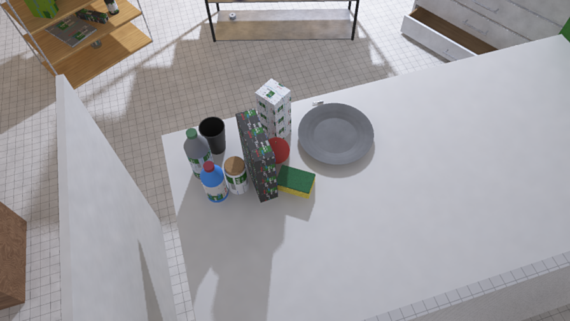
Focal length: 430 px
What's the length of the vector from the sponge at column 295, row 181 to the bottle at column 196, row 151 (feet)? Digits only.
1.0

Please tell me the depth of the sponge at column 295, row 181 as seen from the camera. Use feet. Digits only.
4.1

please estimate depth for the point at column 32, row 252
Use feet. Digits only.
6.1

Please tell me the depth of the box at column 274, row 109 as seen from the camera. Use feet. Digits only.
4.0

